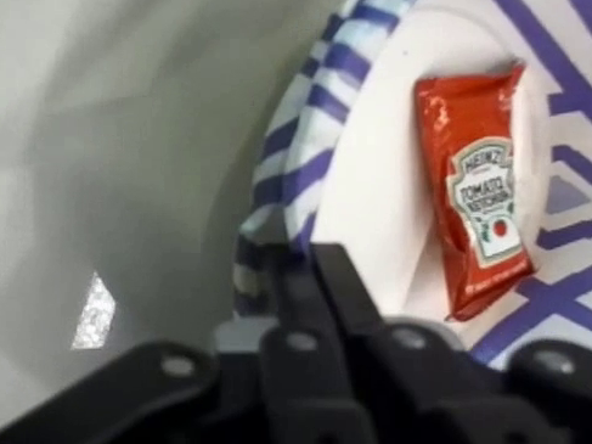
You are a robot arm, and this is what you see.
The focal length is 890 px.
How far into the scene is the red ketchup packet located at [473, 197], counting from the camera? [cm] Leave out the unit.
24.1
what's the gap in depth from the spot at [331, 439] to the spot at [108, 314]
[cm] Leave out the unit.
10.8
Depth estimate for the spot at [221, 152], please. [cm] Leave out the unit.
21.4
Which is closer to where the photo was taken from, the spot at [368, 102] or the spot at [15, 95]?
spot at [15, 95]
